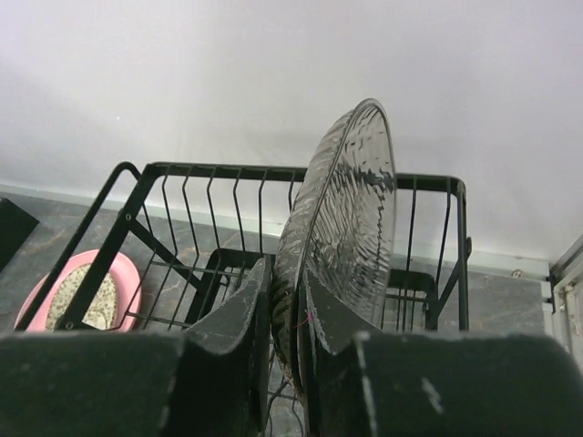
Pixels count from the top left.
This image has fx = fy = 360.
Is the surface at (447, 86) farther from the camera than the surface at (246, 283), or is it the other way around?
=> the surface at (447, 86)
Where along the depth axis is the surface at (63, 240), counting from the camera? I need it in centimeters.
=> 63.8 cm
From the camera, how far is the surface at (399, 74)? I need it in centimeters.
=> 31.1 cm
